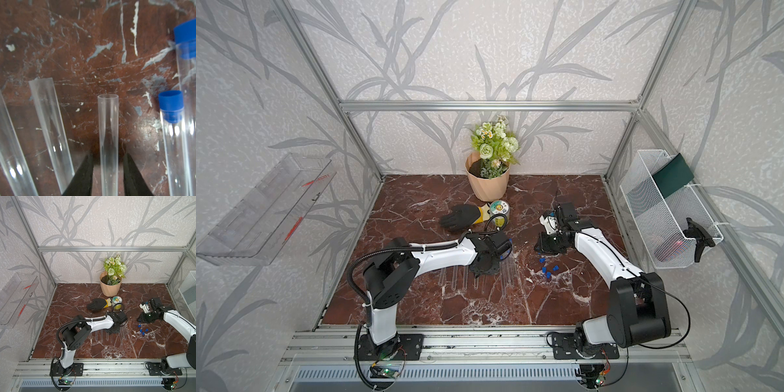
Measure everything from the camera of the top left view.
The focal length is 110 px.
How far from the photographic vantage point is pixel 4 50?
8.8 cm

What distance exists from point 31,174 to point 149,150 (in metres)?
0.113

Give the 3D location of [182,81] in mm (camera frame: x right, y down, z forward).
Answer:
(63, -11, 76)

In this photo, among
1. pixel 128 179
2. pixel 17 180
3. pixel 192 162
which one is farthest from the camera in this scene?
pixel 17 180

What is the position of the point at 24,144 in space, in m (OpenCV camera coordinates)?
(-0.065, 0.039, 0.106)

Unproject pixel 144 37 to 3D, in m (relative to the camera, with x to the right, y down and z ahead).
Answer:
(0.033, -0.040, 0.074)

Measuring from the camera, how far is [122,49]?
0.078 metres

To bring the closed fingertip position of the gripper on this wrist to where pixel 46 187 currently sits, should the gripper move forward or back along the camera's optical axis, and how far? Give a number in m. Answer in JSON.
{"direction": "forward", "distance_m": 0.019}

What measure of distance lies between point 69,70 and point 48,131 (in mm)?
53

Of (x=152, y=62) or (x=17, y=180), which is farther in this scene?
(x=17, y=180)

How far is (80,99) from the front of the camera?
0.090m

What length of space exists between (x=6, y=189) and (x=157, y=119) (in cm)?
16.1

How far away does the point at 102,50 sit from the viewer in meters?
0.080

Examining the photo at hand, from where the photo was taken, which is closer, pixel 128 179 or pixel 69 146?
pixel 128 179

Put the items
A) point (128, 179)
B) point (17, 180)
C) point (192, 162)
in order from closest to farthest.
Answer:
point (128, 179) → point (192, 162) → point (17, 180)

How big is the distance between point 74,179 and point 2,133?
7.9 centimetres

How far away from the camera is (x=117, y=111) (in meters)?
0.088

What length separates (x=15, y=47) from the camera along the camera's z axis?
8.7 cm

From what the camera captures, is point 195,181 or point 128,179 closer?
point 128,179

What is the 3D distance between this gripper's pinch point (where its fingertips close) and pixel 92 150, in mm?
15

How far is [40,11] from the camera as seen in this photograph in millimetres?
79

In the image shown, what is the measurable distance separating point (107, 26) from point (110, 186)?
130 millimetres

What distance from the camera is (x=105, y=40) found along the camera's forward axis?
78 mm

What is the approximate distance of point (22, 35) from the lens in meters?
0.084

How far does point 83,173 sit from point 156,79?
80mm

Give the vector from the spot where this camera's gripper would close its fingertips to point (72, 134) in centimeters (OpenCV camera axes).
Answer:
(-3.1, -2.1, 0.3)

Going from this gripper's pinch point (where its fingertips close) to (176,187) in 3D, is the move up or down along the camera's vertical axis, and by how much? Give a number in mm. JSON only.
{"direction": "down", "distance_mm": 29}
